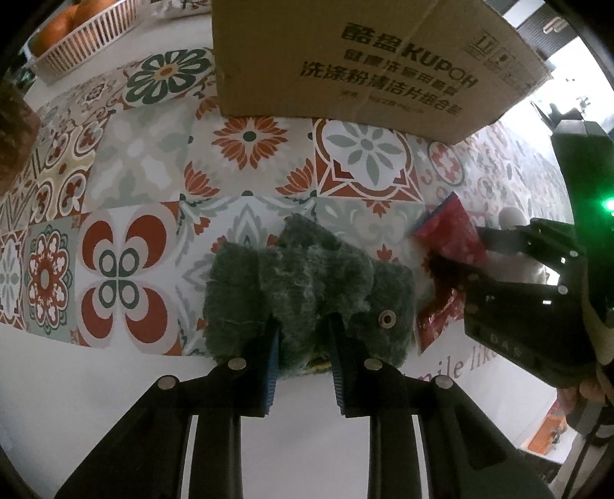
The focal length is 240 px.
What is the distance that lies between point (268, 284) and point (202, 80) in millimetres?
193

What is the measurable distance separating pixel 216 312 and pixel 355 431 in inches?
5.24

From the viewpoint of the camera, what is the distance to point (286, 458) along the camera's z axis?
0.418ft

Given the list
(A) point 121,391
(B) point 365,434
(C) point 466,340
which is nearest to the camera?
(A) point 121,391

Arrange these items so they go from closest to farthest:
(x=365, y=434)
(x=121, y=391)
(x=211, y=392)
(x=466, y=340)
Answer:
(x=211, y=392) < (x=121, y=391) < (x=365, y=434) < (x=466, y=340)

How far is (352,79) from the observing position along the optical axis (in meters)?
0.117

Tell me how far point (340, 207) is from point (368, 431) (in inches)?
6.67

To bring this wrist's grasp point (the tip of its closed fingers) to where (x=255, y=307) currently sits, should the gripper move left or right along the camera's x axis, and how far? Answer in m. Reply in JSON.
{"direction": "left", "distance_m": 0.024}

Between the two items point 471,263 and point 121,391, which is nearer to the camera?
point 121,391

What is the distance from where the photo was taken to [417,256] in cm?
16.6

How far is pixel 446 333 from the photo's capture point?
164 mm

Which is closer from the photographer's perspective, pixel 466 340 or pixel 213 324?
pixel 213 324

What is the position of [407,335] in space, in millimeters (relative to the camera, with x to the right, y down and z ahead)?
(64, 46, 132)

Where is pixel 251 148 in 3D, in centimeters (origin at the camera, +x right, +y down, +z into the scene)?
(-3.8, -8.0, 15.1)

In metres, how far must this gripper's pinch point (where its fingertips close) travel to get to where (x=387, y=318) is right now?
0.050

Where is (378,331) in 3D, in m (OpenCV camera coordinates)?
(0.043, 0.041, 0.129)

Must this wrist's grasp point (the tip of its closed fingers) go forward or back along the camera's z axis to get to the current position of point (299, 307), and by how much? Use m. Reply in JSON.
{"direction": "back", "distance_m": 0.019}

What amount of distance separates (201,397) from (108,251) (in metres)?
0.129

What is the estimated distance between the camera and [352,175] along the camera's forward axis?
6.44 inches

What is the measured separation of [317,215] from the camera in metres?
0.154

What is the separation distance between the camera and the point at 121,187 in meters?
0.128

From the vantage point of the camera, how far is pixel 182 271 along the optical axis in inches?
5.21

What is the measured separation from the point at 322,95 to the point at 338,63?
0.106ft

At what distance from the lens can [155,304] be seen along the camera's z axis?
126 mm

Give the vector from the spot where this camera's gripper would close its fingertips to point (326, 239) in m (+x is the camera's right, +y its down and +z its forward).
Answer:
(0.013, -0.047, 0.006)

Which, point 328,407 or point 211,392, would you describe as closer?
point 211,392

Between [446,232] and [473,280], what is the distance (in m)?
0.058
